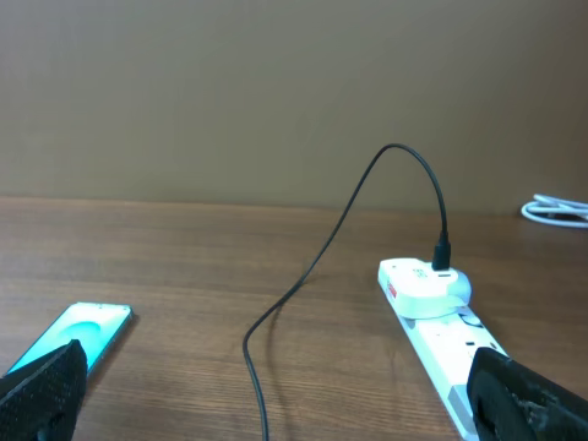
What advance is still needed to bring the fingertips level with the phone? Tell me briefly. The phone: 22.4cm.
